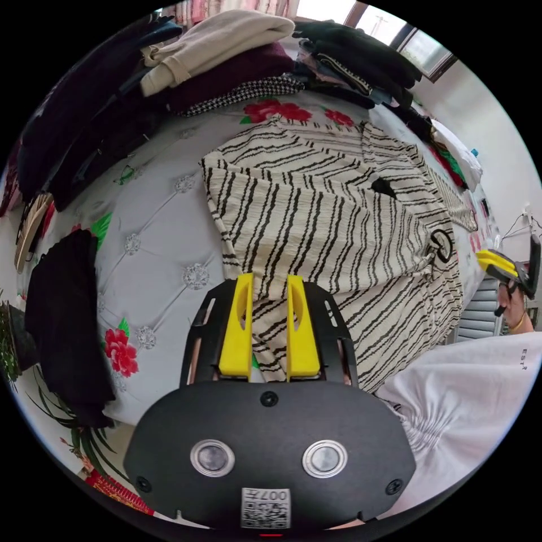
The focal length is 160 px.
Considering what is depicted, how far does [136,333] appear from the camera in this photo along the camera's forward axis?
15.7 cm

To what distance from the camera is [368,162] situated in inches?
8.48

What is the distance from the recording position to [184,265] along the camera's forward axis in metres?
0.18

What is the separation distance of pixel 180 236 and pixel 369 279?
247mm

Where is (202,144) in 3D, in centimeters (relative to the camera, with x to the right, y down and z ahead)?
(-11.5, -21.6, 19.4)

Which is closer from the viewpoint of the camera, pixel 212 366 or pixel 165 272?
pixel 212 366

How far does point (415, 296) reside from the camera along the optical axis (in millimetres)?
190

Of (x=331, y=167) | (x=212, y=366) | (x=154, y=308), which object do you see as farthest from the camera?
(x=331, y=167)

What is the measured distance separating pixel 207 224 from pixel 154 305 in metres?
0.12

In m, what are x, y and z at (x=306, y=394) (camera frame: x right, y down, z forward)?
(0.012, 0.043, 0.047)

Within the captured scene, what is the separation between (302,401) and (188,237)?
0.653 ft

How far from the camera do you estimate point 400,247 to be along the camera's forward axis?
0.19m

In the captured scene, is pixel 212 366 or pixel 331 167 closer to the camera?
pixel 212 366

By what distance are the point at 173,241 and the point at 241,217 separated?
0.308 ft

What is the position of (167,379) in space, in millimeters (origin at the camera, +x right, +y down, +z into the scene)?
(-138, 136, 154)

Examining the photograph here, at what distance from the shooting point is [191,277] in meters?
0.17

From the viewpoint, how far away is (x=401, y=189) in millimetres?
208

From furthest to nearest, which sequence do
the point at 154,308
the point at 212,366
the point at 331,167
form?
1. the point at 331,167
2. the point at 154,308
3. the point at 212,366

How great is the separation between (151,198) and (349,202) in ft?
0.91

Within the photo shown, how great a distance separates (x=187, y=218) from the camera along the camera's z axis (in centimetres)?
18.1

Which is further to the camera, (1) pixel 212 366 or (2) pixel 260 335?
(2) pixel 260 335

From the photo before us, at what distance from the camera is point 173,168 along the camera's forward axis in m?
0.18

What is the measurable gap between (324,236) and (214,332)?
152 millimetres
